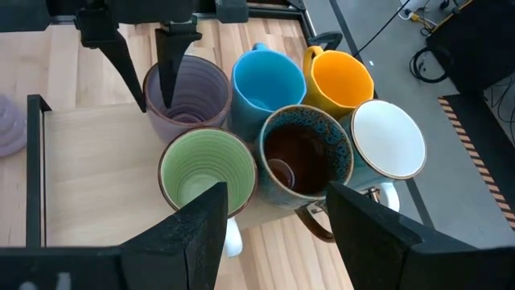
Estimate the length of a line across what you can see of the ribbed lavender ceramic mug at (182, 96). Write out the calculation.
Real span ≈ 8.6 cm
Endpoints: (147, 107), (228, 83)
Apparent span = √((228 − 147)² + (107 − 83)²) = 84 px
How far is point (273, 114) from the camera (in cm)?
26.0
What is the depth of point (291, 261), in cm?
46.2
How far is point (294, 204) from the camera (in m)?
0.261
